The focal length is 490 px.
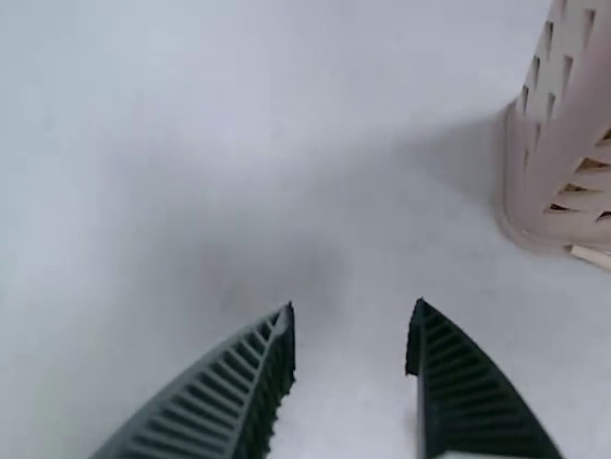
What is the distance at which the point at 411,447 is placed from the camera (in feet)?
0.552

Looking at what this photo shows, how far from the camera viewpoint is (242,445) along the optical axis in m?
0.087

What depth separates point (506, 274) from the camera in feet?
0.598

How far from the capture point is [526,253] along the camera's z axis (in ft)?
0.601

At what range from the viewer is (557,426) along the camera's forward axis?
0.163m

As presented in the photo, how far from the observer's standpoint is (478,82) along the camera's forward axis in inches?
8.32

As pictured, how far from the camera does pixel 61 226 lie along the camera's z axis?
0.727ft

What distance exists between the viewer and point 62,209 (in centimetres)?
22.4

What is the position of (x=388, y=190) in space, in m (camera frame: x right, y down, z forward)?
(0.034, -0.016, 0.202)

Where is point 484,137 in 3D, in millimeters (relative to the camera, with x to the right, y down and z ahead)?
(74, -38, 202)

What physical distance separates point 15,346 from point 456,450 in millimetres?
190

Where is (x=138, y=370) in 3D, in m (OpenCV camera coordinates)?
(-0.064, 0.054, 0.194)

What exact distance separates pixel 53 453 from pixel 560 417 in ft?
0.600

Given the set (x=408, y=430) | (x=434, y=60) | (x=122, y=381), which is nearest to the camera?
(x=408, y=430)

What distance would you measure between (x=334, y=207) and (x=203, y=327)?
7.1cm

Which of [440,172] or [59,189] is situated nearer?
[440,172]

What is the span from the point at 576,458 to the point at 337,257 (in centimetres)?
10.6

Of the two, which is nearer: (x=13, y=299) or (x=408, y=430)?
(x=408, y=430)

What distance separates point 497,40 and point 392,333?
138mm

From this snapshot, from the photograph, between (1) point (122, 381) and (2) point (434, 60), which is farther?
(2) point (434, 60)

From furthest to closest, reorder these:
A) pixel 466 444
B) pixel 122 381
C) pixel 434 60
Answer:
pixel 434 60 → pixel 122 381 → pixel 466 444

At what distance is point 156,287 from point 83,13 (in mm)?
160

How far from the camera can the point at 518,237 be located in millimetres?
183
